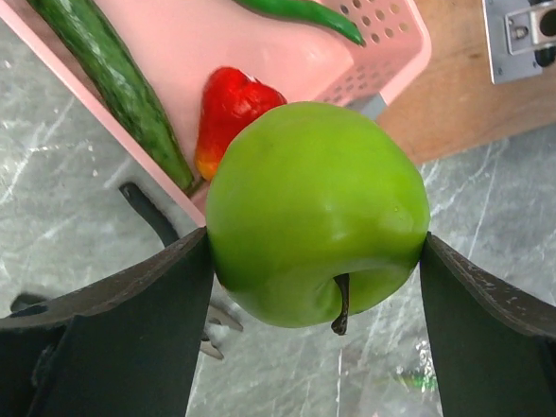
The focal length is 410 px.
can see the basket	Yes.
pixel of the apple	(x=312, y=182)
